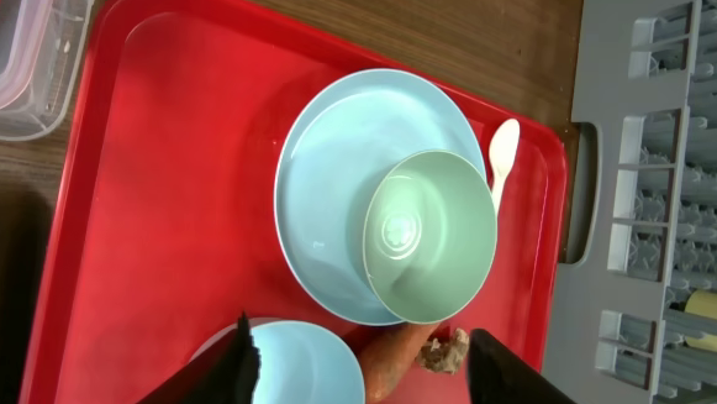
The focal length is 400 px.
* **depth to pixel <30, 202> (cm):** 20.7
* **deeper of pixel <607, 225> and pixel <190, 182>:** pixel <607, 225>
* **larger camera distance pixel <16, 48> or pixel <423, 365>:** pixel <423, 365>
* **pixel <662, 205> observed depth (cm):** 35.5
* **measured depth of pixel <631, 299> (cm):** 35.8
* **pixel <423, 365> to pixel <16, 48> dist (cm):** 30.9
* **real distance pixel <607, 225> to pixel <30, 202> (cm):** 44.9
